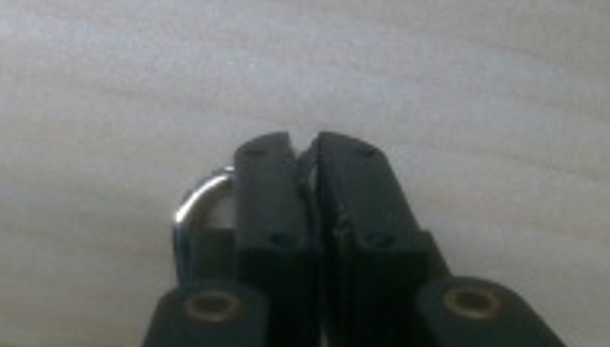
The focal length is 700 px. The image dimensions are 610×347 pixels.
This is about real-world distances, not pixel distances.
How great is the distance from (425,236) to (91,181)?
2.13 inches

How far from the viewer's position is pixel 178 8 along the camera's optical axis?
0.108m

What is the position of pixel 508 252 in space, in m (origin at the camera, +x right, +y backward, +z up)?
(0.032, -0.114, -0.012)

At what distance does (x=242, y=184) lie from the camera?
0.084 meters

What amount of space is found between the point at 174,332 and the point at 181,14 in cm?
5.9

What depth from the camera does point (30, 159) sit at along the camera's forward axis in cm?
10.5

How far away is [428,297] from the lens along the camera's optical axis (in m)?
0.073

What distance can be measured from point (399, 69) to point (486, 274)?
3.5cm

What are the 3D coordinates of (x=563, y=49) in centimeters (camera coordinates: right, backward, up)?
(4.1, -11.5, 2.0)

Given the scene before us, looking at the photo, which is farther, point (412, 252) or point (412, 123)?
point (412, 123)

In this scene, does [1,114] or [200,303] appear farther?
[1,114]

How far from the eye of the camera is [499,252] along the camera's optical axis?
0.372 ft

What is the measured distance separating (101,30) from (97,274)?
38 millimetres

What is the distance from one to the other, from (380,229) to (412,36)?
4.5 cm

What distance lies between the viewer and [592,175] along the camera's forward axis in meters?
0.115

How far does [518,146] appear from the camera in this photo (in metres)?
0.114

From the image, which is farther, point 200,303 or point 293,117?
point 293,117

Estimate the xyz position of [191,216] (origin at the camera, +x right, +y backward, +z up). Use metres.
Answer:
(-0.018, -0.108, -0.007)

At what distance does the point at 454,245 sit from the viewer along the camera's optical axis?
11.3 cm

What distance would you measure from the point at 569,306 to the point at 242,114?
60mm

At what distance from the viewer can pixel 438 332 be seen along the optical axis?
0.068m
